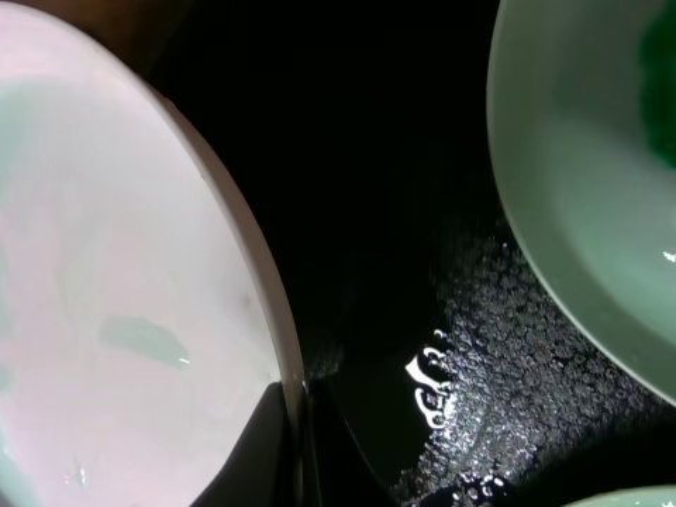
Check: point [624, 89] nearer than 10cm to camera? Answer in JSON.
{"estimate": false}
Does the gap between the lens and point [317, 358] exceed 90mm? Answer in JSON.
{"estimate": true}
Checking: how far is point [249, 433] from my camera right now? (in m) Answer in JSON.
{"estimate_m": 0.069}
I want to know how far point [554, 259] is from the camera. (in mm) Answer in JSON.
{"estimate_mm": 138}
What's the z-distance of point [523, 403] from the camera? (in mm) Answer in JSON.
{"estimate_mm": 160}
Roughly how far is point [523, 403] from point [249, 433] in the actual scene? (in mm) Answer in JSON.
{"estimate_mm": 120}
